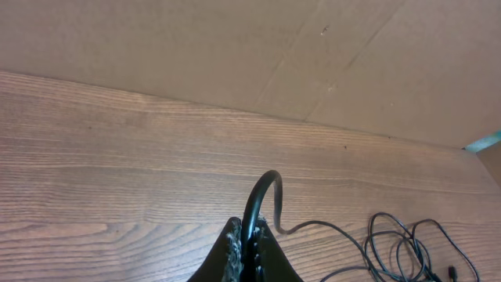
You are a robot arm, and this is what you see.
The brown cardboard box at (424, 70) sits 55.5 centimetres from the camera.
